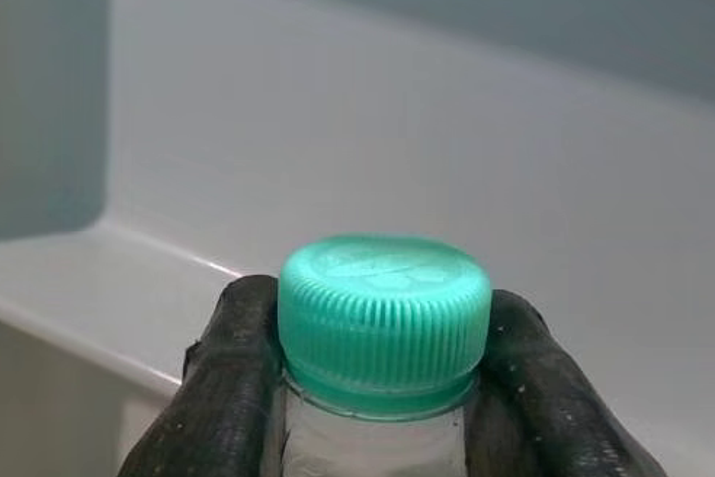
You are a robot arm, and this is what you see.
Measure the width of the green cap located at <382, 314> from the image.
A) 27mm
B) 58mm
A)
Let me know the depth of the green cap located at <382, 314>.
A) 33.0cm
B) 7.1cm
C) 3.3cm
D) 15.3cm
B)
